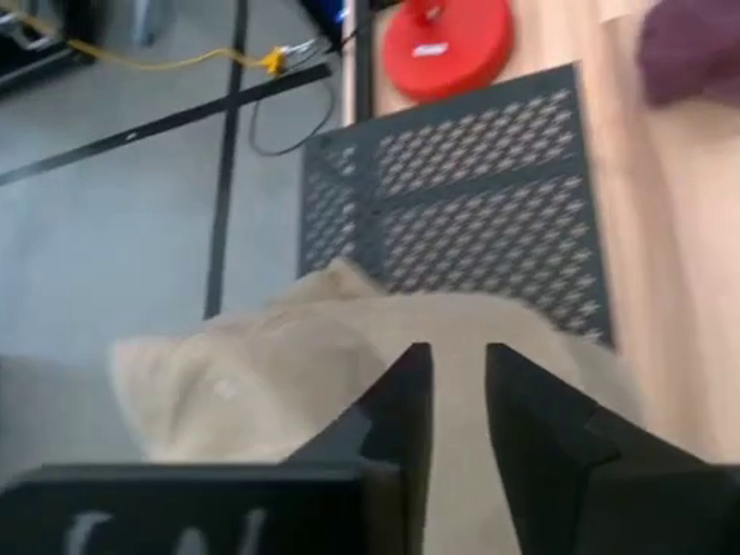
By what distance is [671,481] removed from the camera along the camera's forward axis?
1.53 inches

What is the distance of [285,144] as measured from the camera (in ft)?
5.989

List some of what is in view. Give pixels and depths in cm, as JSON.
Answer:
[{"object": "tan hats", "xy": [258, 384], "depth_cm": 18.5}]

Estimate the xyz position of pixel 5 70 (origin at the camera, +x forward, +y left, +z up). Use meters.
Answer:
(2.539, 1.729, 0.989)

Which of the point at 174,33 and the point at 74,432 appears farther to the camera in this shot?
the point at 174,33

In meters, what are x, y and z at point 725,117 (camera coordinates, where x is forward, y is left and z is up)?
(0.393, -0.299, 0.135)

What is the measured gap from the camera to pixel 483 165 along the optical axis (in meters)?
0.331

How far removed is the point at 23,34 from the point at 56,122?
1.223 ft

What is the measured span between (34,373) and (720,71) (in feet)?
7.884

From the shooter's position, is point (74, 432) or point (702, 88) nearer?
point (702, 88)

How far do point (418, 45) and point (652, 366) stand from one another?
397 millimetres

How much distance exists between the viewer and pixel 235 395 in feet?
0.621

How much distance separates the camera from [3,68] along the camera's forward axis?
2.540 meters

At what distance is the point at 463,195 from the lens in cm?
33.1

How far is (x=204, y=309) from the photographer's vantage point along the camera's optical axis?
178.6 cm

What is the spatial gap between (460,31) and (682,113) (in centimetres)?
23.4

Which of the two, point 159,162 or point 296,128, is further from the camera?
point 159,162

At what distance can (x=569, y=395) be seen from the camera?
0.074m
